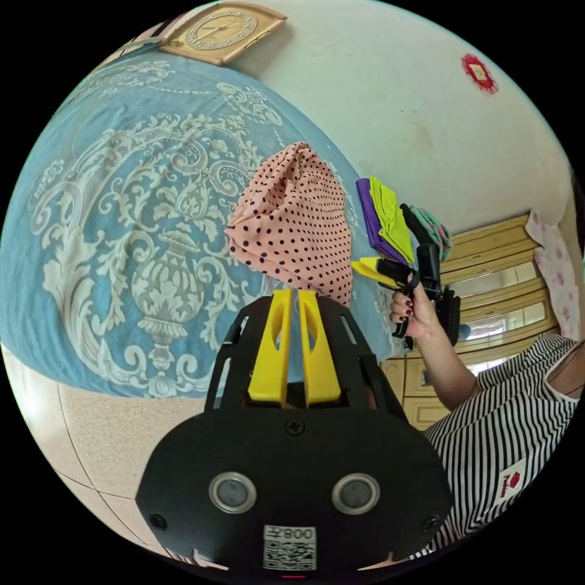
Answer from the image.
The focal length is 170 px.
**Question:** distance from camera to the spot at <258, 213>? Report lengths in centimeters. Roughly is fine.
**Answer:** Roughly 22 centimeters.

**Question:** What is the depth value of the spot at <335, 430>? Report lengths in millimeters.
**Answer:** Approximately 45 millimeters.

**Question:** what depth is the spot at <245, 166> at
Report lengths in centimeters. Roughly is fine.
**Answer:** The depth is 27 centimeters.

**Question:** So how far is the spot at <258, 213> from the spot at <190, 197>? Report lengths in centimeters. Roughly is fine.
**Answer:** Close to 10 centimeters.

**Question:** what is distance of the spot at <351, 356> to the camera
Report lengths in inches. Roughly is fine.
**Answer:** The depth is 3 inches.

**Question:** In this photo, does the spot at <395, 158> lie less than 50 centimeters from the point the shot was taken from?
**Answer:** Nope

